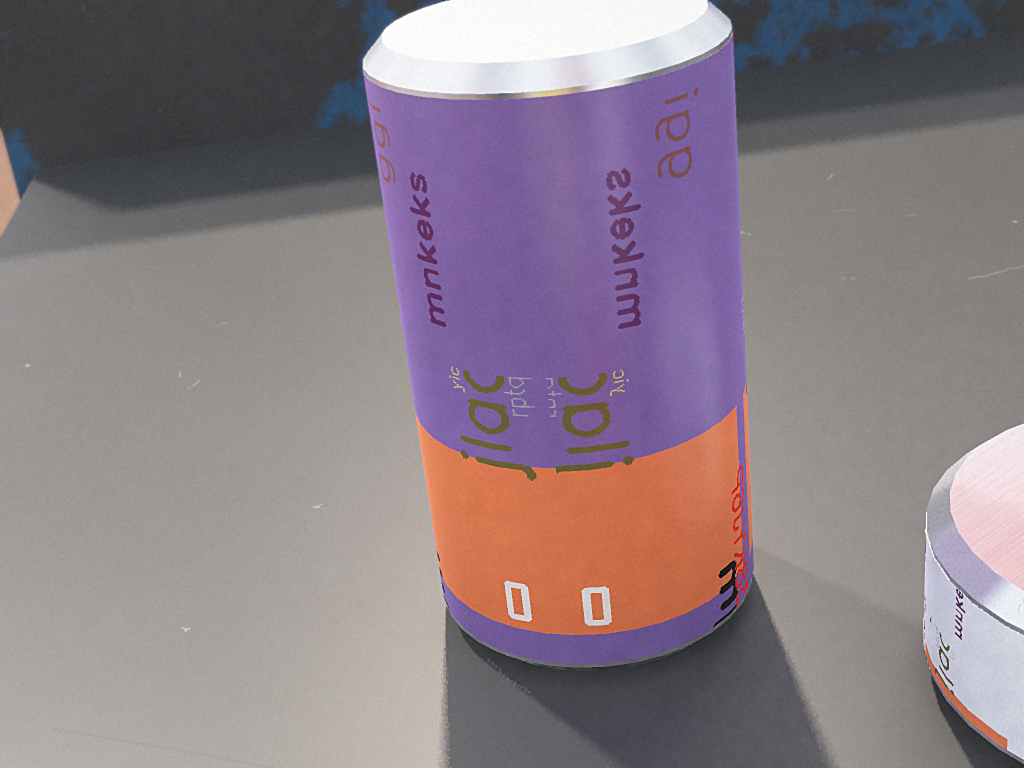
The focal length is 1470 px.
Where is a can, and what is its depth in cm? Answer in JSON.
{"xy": [572, 316], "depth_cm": 25.2}
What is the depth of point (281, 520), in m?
0.355
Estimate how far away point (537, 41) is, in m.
0.247
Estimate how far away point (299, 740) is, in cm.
28.1
